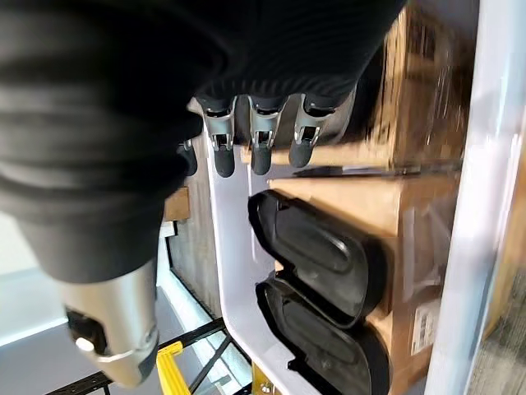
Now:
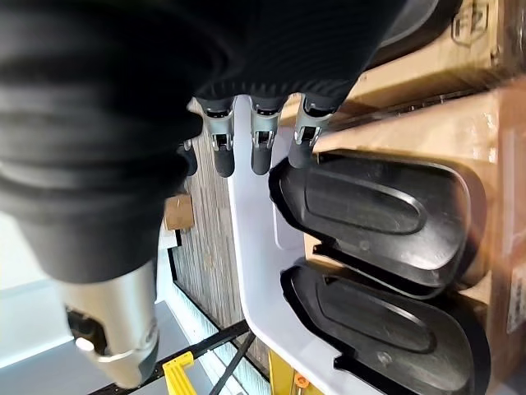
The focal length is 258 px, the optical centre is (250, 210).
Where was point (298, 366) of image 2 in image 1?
[261, 365]
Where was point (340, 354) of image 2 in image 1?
[294, 358]
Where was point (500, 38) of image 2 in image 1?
[396, 151]
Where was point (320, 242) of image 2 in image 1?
[282, 268]
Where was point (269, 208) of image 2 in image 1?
[249, 227]
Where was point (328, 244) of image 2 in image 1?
[288, 270]
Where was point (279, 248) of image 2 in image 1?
[255, 262]
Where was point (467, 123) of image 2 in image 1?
[380, 199]
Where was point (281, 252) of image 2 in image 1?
[257, 265]
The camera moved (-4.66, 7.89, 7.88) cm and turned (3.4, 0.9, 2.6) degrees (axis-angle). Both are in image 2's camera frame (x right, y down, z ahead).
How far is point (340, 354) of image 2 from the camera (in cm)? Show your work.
In image 1: (294, 358)
Lens distortion: small
Corrected for the turn = (294, 358) rotated by (-3.4, -0.9, -2.6) degrees = (299, 376)
Disparity in x = 299 - 340 = -41 px
Pixels from centre = 299 - 250 = 49 px
Depth = (focal length * move right - pixels from centre * move ahead) / disparity = (258 * (-4.66) - 49 * 7.88) / (-41) = (-1202.28 - 386.12) / (-41) = -1588.4 / (-41) = 38.7 cm
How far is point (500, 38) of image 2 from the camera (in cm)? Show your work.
In image 1: (396, 151)
Lens distortion: small
Corrected for the turn = (396, 151) rotated by (-3.4, -0.9, -2.6) degrees = (387, 161)
Disparity in y = 161 - 38 = 123 px
Pixels from centre = 161 - 210 = -49 px
Depth = (focal length * move down - pixels from centre * move ahead) / disparity = (258 * 7.89 - (-49) * 7.88) / 123 = (2035.62 - (-386.12)) / 123 = 2421.74 / 123 = 19.7 cm
